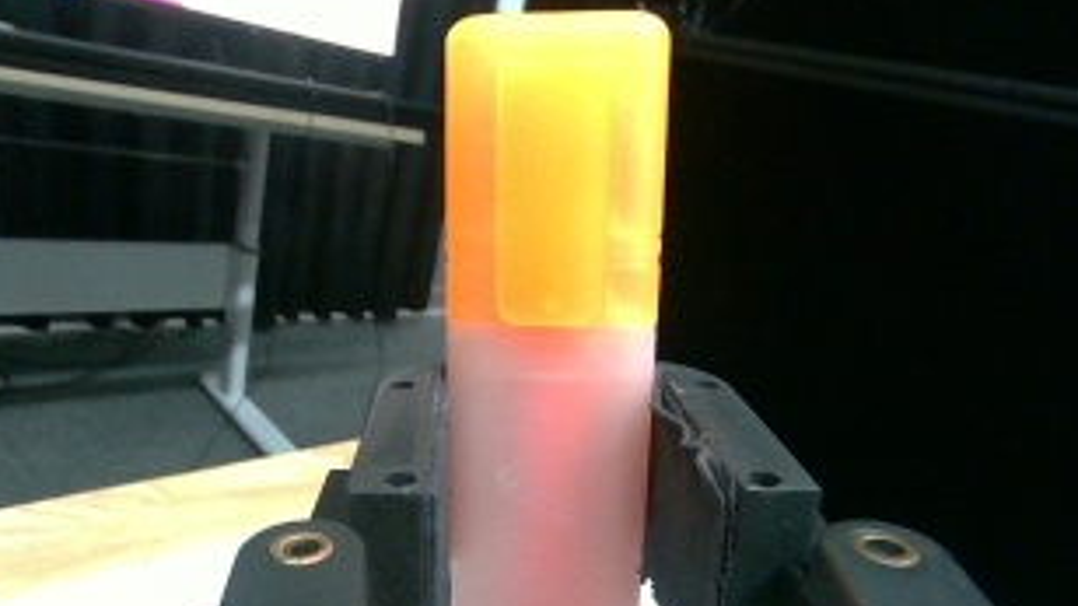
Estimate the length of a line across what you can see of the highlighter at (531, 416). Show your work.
Actual size ≈ 2.2 cm
Endpoints: (449, 416), (645, 416)
Size in the image = 645 − 449 = 196 px
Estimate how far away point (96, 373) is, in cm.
186.1
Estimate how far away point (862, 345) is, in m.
1.010
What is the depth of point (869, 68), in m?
1.024
